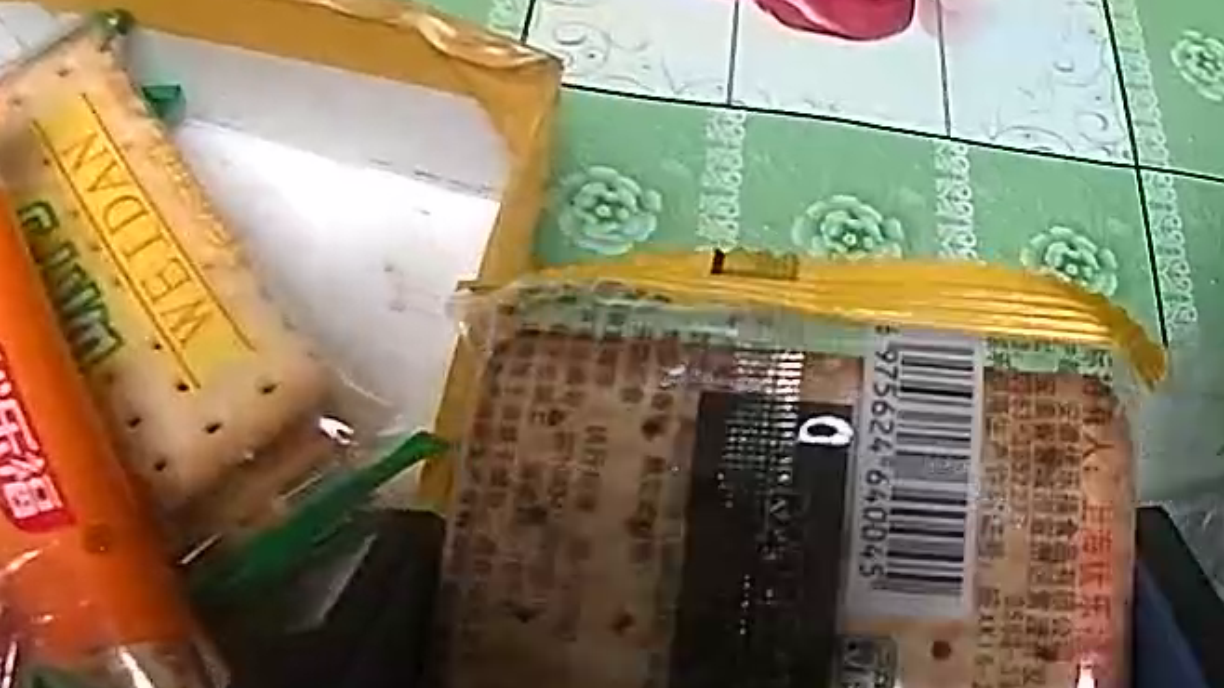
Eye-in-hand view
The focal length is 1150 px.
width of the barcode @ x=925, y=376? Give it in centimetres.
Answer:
Approx. 1.1 centimetres.
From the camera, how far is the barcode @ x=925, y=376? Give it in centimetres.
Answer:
Approx. 10.9 centimetres.
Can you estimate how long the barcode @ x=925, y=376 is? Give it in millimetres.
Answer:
Approx. 27 millimetres.
